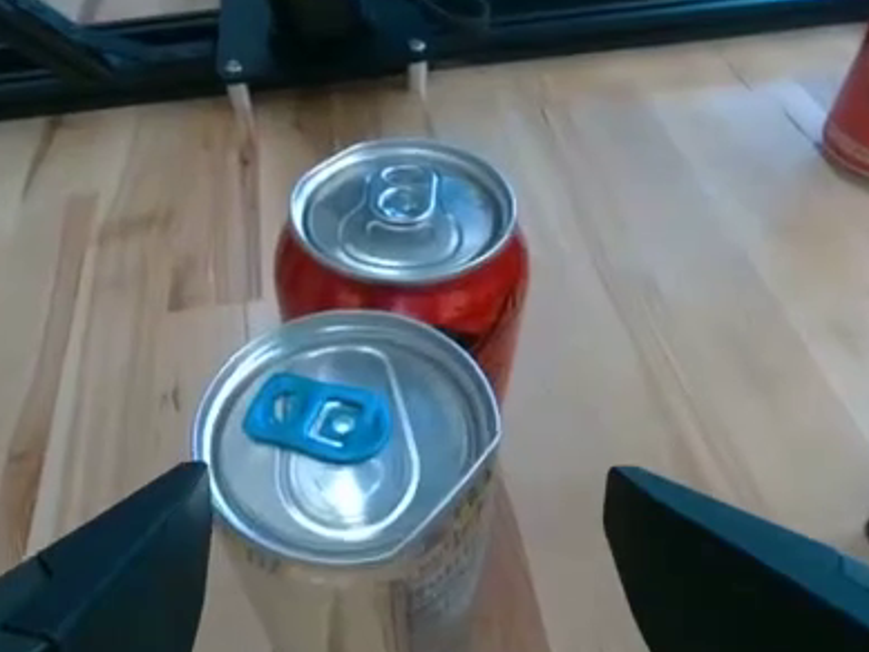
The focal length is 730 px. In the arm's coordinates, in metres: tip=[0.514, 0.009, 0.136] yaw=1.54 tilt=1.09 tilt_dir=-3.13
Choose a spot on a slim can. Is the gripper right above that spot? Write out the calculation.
Slim can: at (345, 481)
Where the gripper would land: (426, 541)
Error right in the picture ≈ -0.013 m
Error up in the picture ≈ 0.010 m
Picture right, in the arm's axes = (cos(yaw), sin(yaw)) = (cos(1.54), sin(1.54)) = (0.031, 1.000)
Picture up, in the arm's axes = (-sin(yaw), cos(yaw)) = (-1.000, 0.031)
Move = error right × picture right + error up × picture up = -0.013 × (0.031, 1.000) + 0.010 × (-1.000, 0.031) = (-0.010, -0.013) m
New position = tip + move = (0.514, 0.009) + (-0.010, -0.013) = (0.504, -0.004) m
Distance to move = √((-0.010)² + (-0.013)²) = 0.016 m
Lined up (within 0.02 m)? 0.016 < 0.02, so yes
